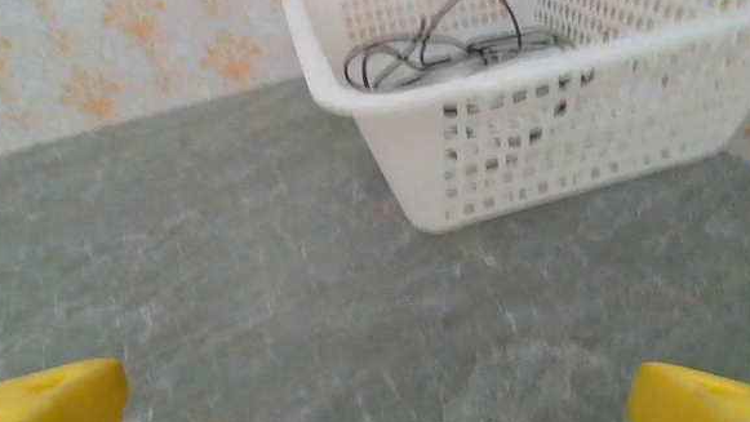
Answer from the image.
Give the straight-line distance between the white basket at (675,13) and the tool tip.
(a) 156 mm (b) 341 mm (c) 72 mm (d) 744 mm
(b)
